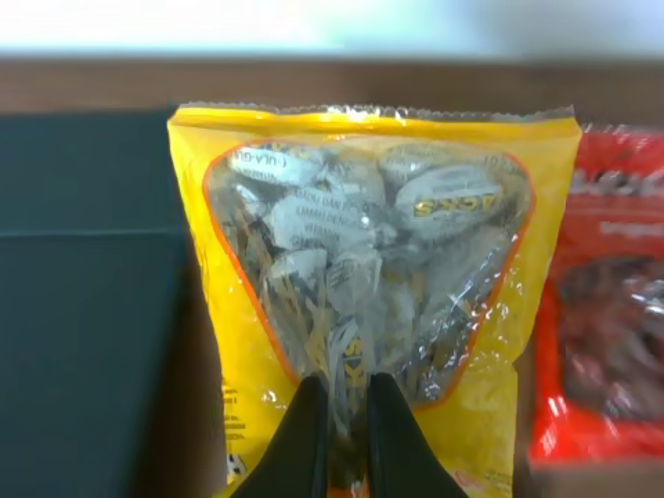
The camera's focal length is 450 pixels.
What is the true 3D distance from the yellow sweet bag at pixel (365, 263) to the red packet at pixel (649, 292) (centimeters)? Roughly is fine. Number only. -> 18
Depth of the yellow sweet bag at pixel (365, 263) from the viewer (centimeters)? Roughly is fine. Number only. -> 10
depth from camera for the red packet at pixel (649, 292)
I need it in centimeters. Roughly is fine. Number only. -> 21
Is pixel (257, 29) less than 20 cm from the camera? True or false? -> false
Give the depth of pixel (659, 25) relative to the camera. I need it in centimeters. Roughly is fine. Number only. -> 26
Estimate the camera's range to pixel (450, 375). I need it in centimeters. Roughly is fine. Number only. -> 10
